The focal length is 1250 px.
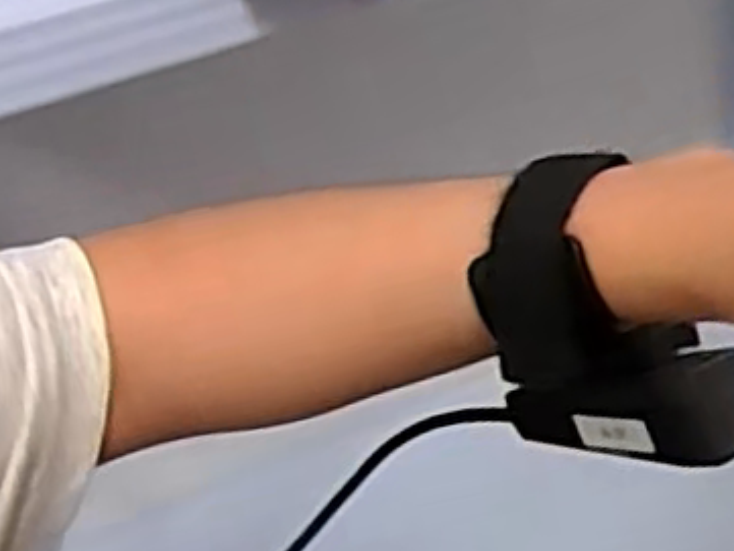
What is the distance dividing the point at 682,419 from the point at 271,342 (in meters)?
0.127

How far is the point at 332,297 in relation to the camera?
381mm

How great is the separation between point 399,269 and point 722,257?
0.102 metres

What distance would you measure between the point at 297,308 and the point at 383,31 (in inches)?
15.97

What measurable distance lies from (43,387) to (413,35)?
1.453ft

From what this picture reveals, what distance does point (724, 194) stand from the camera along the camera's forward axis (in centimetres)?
31.0

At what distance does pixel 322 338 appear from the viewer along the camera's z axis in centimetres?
39.0

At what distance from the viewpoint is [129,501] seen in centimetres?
143.7

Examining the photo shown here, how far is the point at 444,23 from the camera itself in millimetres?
765

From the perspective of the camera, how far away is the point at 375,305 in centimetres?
37.9

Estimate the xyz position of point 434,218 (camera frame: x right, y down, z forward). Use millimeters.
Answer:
(20, -17, 364)

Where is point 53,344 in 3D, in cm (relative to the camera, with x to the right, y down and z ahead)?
(-9.4, 2.0, 38.3)

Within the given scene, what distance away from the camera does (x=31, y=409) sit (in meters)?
0.381

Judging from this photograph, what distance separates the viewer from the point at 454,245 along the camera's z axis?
1.192 ft

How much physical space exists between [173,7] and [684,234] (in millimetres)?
431

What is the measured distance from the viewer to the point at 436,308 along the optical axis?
1.231ft

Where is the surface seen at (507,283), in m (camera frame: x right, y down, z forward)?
(0.039, 0.002, 0.344)
